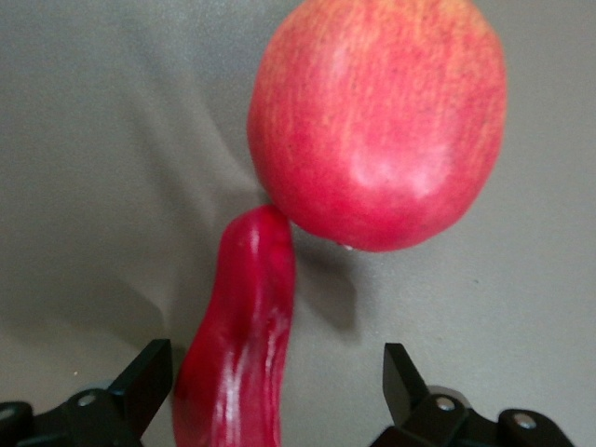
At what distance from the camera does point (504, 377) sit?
0.589 ft

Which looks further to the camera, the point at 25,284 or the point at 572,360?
the point at 572,360

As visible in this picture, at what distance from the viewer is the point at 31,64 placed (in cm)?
12.7

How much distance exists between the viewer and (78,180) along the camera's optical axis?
0.136 metres

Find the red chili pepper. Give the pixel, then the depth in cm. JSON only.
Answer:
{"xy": [237, 354], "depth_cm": 12.9}

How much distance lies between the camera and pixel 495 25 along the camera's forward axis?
14.7 centimetres

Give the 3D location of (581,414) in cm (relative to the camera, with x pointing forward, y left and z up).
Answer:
(19.1, -14.9, -9.9)

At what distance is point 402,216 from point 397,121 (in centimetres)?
2.3

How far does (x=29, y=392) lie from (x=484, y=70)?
19.8 cm

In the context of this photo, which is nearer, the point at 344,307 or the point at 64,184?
the point at 64,184

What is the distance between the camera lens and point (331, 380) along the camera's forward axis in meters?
0.166

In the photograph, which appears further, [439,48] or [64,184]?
[64,184]

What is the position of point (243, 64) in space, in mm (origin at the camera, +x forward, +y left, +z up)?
(137, 22, 62)

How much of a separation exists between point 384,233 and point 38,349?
14.6cm

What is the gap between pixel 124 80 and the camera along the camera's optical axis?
132 mm

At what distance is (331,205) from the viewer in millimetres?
89

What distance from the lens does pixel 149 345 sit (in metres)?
0.142

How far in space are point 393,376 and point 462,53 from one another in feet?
0.358
